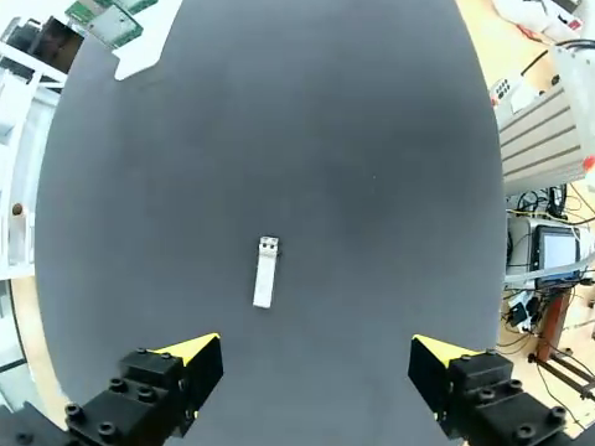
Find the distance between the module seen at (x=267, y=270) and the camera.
20.4 cm
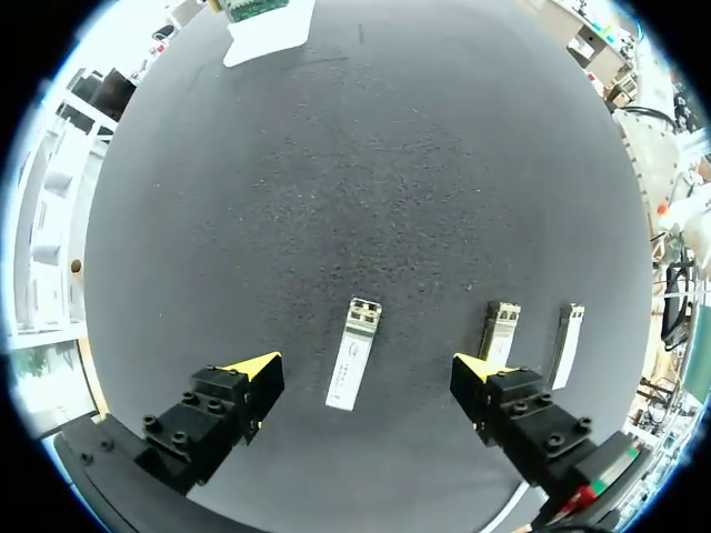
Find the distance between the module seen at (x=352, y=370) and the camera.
10.2 cm
